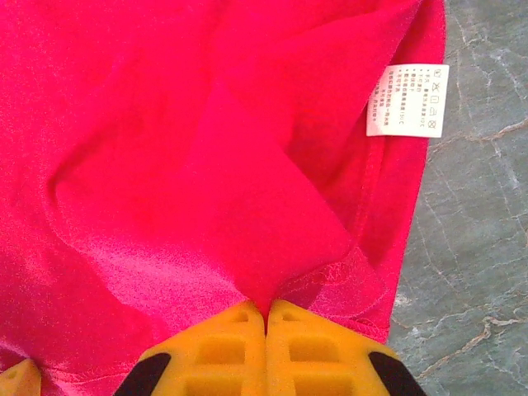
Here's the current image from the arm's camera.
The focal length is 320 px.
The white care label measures 31 mm across.
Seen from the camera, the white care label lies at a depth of 135 mm.
